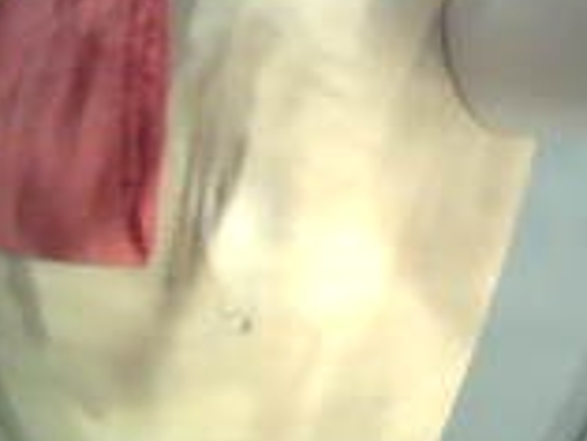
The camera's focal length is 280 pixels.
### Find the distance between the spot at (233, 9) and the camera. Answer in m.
0.135 meters.

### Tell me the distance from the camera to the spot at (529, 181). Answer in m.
0.571 meters.

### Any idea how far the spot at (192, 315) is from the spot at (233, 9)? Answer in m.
0.164 meters.

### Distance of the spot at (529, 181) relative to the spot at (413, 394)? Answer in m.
0.678 meters.

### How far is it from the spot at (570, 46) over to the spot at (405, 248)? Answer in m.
0.174 meters.

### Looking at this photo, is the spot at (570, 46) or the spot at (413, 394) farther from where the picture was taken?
The spot at (413, 394).

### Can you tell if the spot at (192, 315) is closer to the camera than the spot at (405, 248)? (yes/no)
Yes.

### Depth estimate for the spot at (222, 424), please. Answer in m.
0.193 meters.

